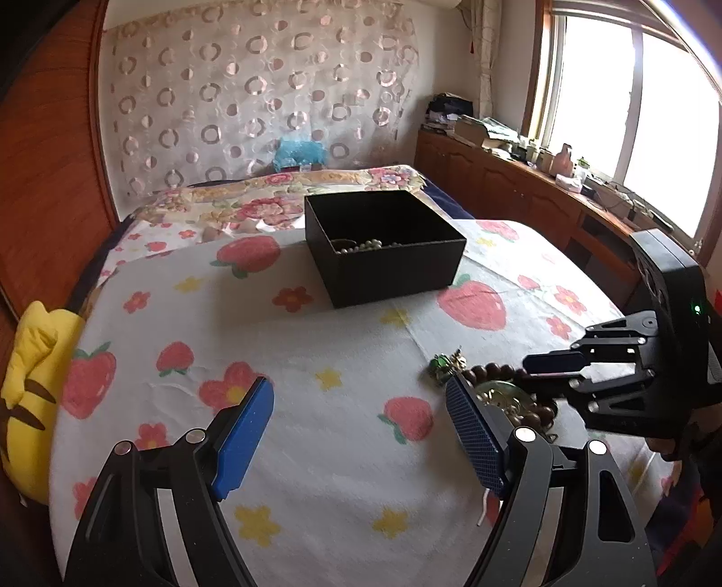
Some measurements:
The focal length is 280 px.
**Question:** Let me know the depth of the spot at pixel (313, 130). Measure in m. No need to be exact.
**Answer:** 1.7 m

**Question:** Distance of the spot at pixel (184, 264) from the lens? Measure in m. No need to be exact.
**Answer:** 0.3 m

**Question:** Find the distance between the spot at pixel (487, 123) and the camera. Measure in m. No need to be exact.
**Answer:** 1.4 m

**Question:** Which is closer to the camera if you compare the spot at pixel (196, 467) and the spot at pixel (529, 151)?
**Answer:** the spot at pixel (196, 467)

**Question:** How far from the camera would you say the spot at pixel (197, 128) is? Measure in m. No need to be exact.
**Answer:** 1.4 m

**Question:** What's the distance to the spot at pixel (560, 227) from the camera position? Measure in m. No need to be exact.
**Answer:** 1.1 m

